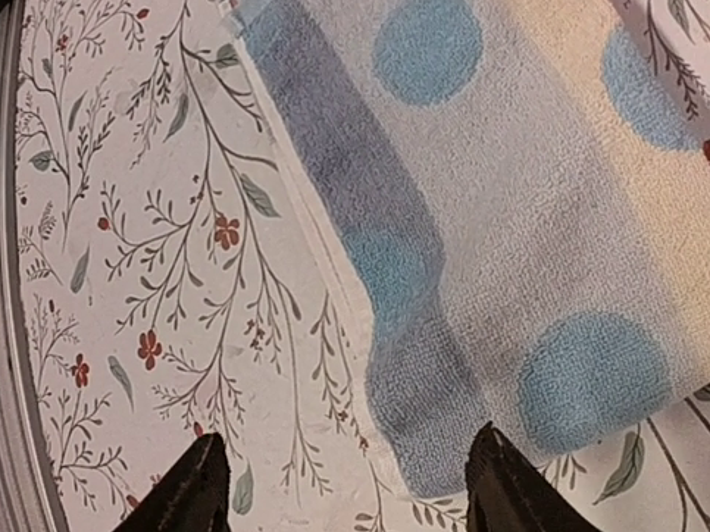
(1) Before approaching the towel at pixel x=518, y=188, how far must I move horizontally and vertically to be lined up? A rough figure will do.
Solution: Right: 2 inches and up: 1 inch.
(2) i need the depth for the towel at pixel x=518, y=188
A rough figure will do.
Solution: 5 inches.
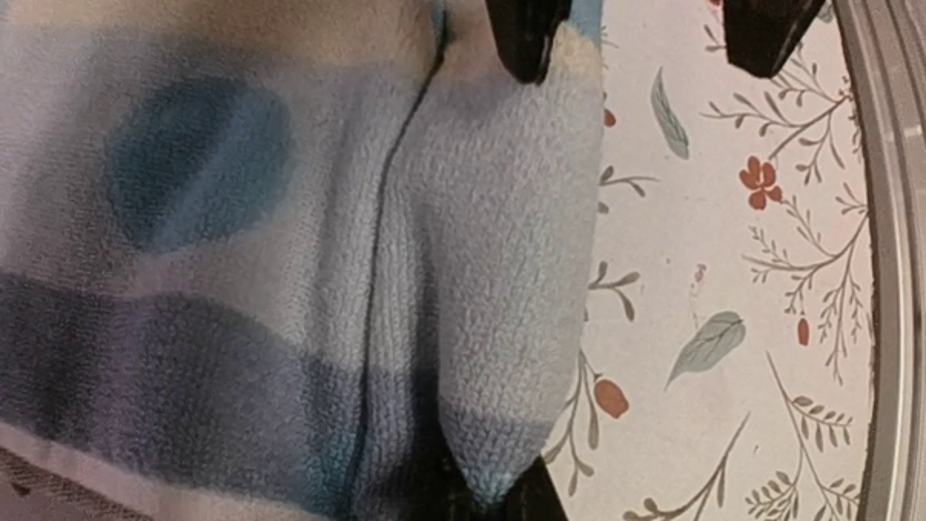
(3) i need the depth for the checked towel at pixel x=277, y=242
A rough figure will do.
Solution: 4 inches.
